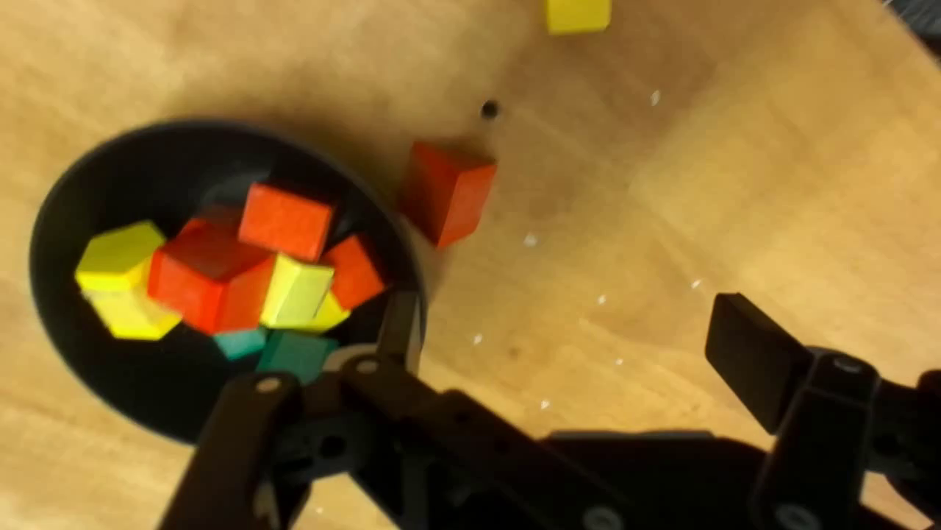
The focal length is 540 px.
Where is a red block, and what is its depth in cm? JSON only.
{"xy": [285, 219], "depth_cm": 25.3}
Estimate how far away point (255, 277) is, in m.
0.249
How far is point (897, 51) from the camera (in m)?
0.279
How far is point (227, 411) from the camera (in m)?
0.098
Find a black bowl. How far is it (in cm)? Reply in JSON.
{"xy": [178, 166], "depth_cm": 26.0}
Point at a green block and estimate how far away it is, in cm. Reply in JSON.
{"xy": [295, 354], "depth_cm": 28.7}
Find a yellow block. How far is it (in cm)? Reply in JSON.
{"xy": [302, 280], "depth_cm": 26.6}
